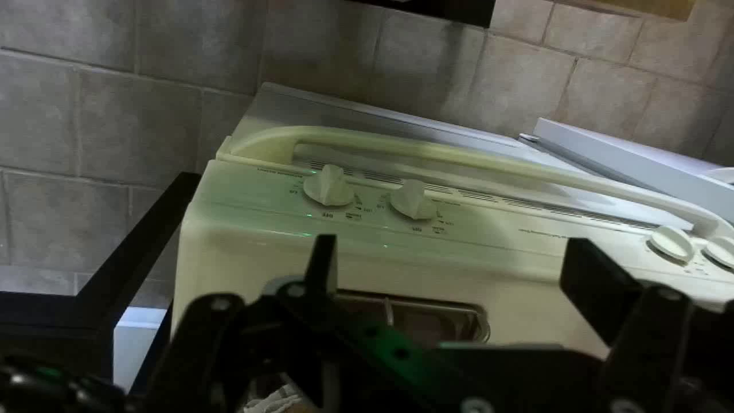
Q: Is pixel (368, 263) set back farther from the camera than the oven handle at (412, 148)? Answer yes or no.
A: No
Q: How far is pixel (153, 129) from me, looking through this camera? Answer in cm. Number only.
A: 109.8
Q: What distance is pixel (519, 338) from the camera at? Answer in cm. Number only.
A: 44.6
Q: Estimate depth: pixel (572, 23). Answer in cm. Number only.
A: 114.2
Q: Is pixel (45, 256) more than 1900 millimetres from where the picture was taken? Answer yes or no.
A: No
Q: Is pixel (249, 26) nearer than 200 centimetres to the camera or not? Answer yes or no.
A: Yes
